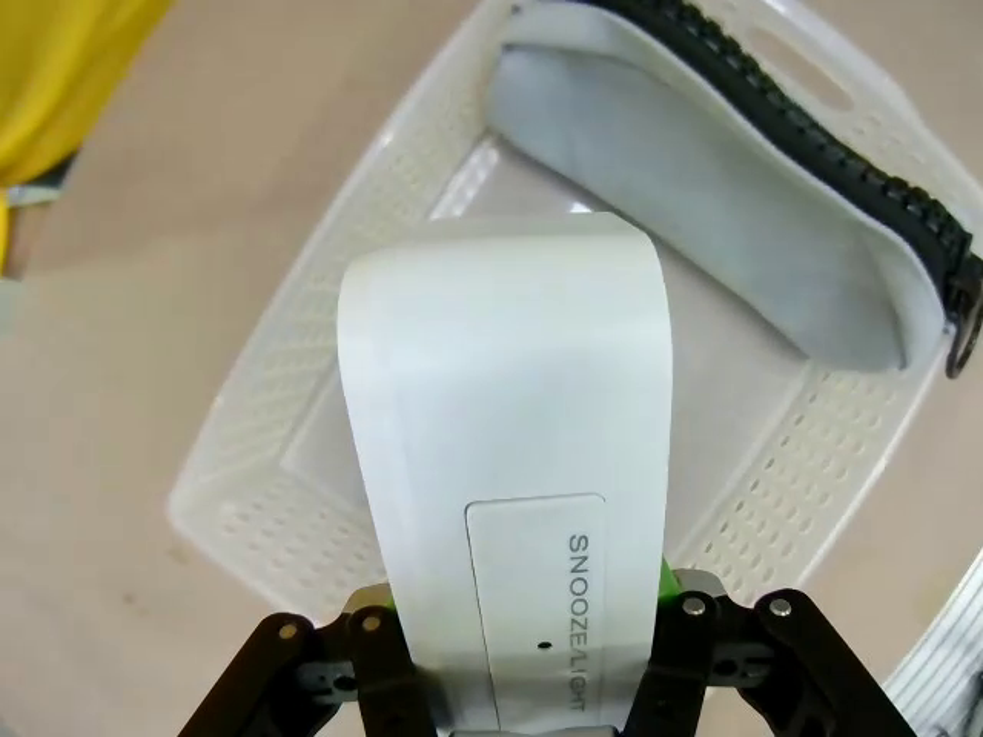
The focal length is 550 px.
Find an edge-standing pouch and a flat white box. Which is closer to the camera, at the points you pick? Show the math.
Edge-standing pouch: at (691, 232), depth ≈ 20.6 cm
Flat white box: at (507, 446), depth ≈ 7.7 cm
Compare the depths: 7.7 < 20.6
Answer: flat white box
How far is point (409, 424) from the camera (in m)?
0.075
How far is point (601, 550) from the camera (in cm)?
8.4
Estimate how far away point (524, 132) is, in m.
0.207
